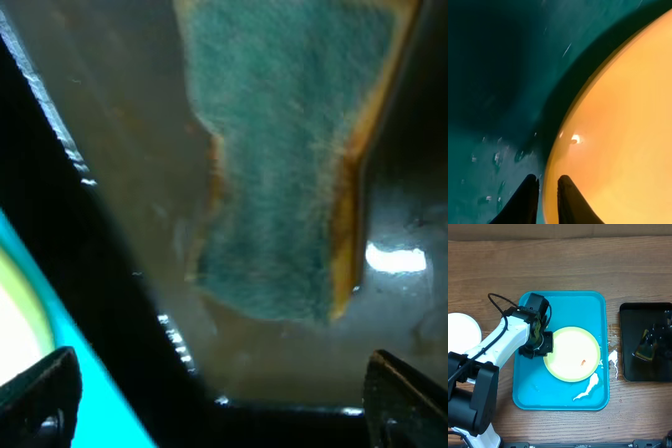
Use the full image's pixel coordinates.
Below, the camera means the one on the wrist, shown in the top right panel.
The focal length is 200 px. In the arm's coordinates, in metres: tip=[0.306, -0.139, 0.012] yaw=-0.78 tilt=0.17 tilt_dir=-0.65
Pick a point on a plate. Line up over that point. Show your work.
Plate: at (646, 118)
Spot straight below the gripper: (541, 164)
Offset right in the image ≈ 0.055 m
Offset up in the image ≈ 0.025 m
Image right, in the arm's axes = (cos(yaw), sin(yaw)) = (cos(-0.78), sin(-0.78)) = (0.711, -0.703)
Image up, in the arm's axes = (-sin(yaw), cos(yaw)) = (0.703, 0.711)
Move = offset right * image right + offset up * image up = 0.055 * (0.711, -0.703) + 0.025 * (0.703, 0.711) = (0.057, -0.021) m
New position = tip + move = (0.306, -0.139) + (0.057, -0.021) = (0.363, -0.160) m
Distance to move = sqrt(0.057^2 + (-0.021)^2) = 0.061 m
Lined up before moving (within 0.02 m)? 0.061 >= 0.02, so no
